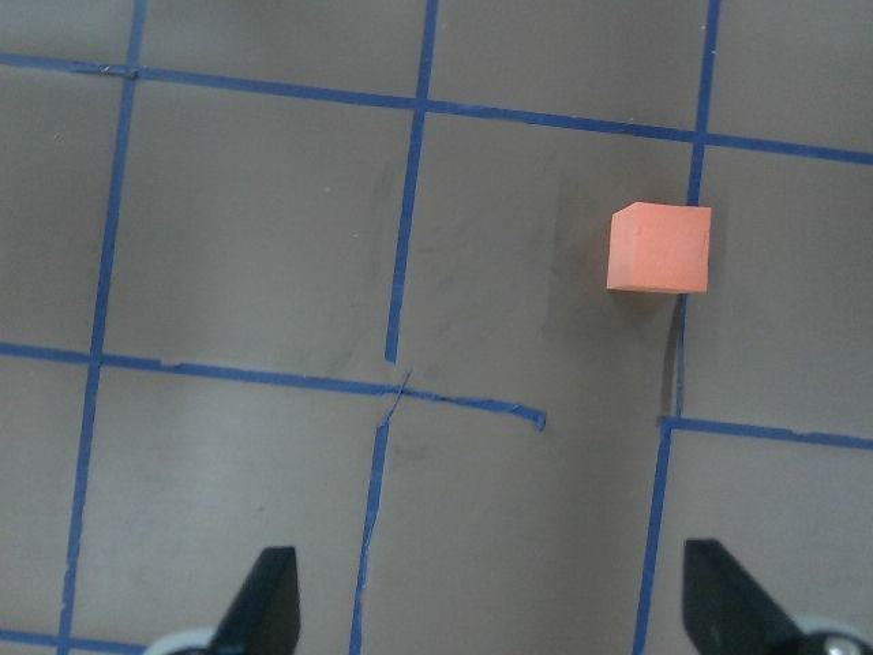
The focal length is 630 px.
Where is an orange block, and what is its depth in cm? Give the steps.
Pixel: (659, 242)
Endpoints: (610, 245), (708, 250)
Span in the image = sqrt((708 - 610)**2 + (250 - 245)**2) = 98 px
Physical span ~ 7.5 cm
Depth = focal length * physical span / span in the image = 630 * 7.5 / 98 = 48.2 cm
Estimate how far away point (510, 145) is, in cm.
52.5
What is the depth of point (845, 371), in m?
0.532
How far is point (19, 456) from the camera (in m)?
0.527
